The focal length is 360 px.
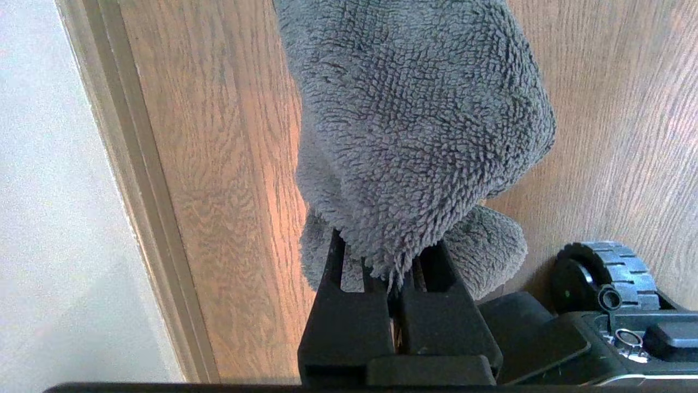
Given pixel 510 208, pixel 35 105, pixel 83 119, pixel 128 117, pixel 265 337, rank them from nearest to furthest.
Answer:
pixel 35 105 → pixel 83 119 → pixel 128 117 → pixel 510 208 → pixel 265 337

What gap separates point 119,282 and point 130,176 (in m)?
0.131

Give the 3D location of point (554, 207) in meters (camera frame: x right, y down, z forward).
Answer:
(0.299, 0.008, 0.517)

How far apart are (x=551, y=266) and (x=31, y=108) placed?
26.58 inches

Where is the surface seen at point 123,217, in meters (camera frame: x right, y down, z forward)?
(-0.282, 0.020, 0.438)

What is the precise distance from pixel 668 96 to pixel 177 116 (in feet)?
2.083

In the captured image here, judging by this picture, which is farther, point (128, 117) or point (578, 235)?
point (578, 235)

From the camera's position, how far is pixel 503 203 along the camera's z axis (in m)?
0.514

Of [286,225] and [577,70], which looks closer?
[577,70]

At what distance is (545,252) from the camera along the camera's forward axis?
548mm

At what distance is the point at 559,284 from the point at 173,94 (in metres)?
0.592

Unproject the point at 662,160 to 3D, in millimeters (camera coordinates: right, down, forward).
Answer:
(431, -56, 487)

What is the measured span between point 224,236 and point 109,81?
0.840ft

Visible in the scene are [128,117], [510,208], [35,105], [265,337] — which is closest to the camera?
[35,105]

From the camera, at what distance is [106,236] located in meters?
0.409

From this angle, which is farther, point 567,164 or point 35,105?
point 567,164

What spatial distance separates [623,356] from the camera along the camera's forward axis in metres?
0.327

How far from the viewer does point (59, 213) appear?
0.342m

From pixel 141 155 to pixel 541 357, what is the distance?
20.62 inches

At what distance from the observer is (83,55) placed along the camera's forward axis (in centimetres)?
36.6

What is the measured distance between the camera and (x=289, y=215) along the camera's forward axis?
533 millimetres

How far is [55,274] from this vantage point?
0.338m

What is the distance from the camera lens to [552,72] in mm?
436
